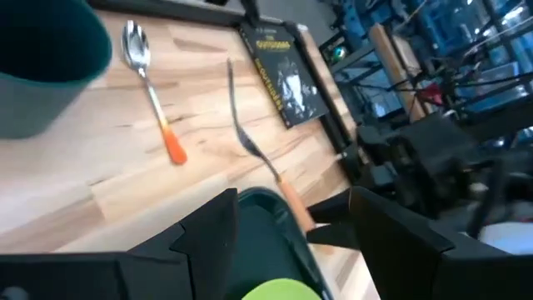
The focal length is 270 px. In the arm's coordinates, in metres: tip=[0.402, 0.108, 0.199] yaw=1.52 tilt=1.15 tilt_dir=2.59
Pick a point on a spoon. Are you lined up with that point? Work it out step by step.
Spoon: pixel (136, 50)
Spot straight below the gripper: (107, 264)
Gap right in the image: about -0.046 m (as if seen from straight overhead; perspective puts the point's pixel right of the landing spot)
Gap up in the image: about 0.222 m
Image right, in the arm's axes = (cos(yaw), sin(yaw)) = (cos(1.52), sin(1.52)) = (0.051, 0.999)
Image up, in the arm's axes = (-sin(yaw), cos(yaw)) = (-0.999, 0.051)
Move = gap right * image right + gap up * image up = -0.046 * (0.051, 0.999) + 0.222 * (-0.999, 0.051) = (-0.224, -0.035) m
Target = tip + move = (0.402, 0.108) + (-0.224, -0.035) = (0.178, 0.073) m
Length of the move = sqrt((-0.224)^2 + (-0.035)^2) = 0.227 m
Lined up (within 0.02 m)? 0.227 >= 0.02, so no
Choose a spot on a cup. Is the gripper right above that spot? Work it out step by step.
Cup: pixel (54, 37)
Spot straight below the gripper: (107, 264)
Gap right in the image: about -0.104 m
Gap up in the image: about 0.129 m
Image right, in the arm's axes = (cos(yaw), sin(yaw)) = (cos(1.52), sin(1.52)) = (0.051, 0.999)
Image up, in the arm's axes = (-sin(yaw), cos(yaw)) = (-0.999, 0.051)
Move = gap right * image right + gap up * image up = -0.104 * (0.051, 0.999) + 0.129 * (-0.999, 0.051) = (-0.134, -0.097) m
Target = tip + move = (0.402, 0.108) + (-0.134, -0.097) = (0.268, 0.011) m
Length of the move = sqrt((-0.134)^2 + (-0.097)^2) = 0.165 m
Lined up (within 0.02 m)? 0.165 >= 0.02, so no
